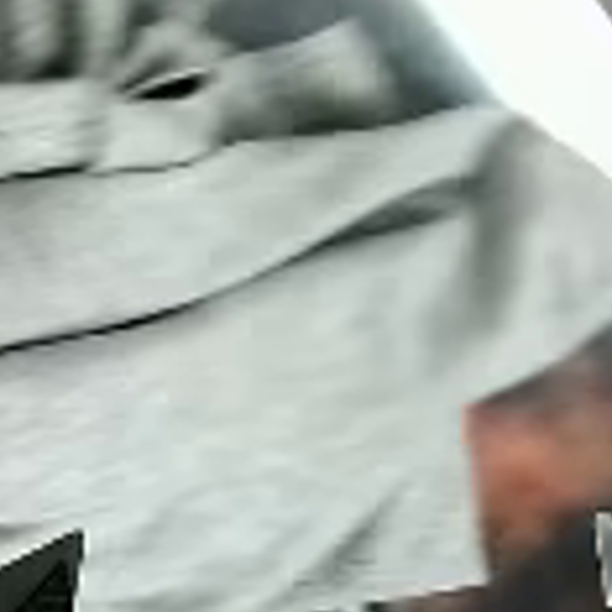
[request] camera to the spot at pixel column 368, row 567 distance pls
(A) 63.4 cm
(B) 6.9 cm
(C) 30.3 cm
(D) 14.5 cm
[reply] (C)
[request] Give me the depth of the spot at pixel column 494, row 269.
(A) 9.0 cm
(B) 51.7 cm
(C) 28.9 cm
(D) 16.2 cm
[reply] (C)
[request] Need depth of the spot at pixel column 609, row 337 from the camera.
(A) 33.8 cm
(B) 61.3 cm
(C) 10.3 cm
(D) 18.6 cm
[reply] (A)
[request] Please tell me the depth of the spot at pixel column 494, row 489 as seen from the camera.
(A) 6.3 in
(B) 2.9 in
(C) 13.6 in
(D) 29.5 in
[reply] (C)
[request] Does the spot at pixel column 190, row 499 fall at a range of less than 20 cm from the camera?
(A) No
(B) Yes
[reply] (A)
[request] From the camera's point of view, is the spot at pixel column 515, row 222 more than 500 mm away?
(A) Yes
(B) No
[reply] (B)
